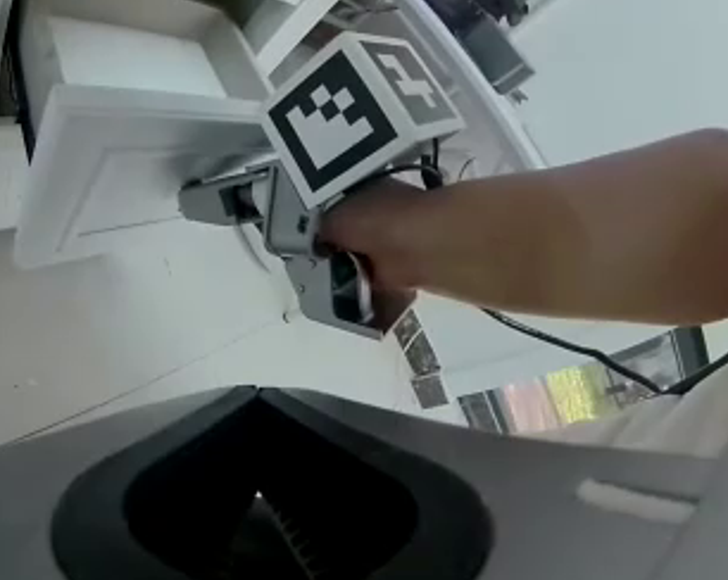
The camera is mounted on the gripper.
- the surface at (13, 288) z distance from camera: 477 mm
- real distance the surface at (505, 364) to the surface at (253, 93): 1365 mm
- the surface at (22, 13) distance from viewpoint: 146 mm
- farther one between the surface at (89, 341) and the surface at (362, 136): The surface at (89, 341)
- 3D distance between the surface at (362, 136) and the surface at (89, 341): 725 mm
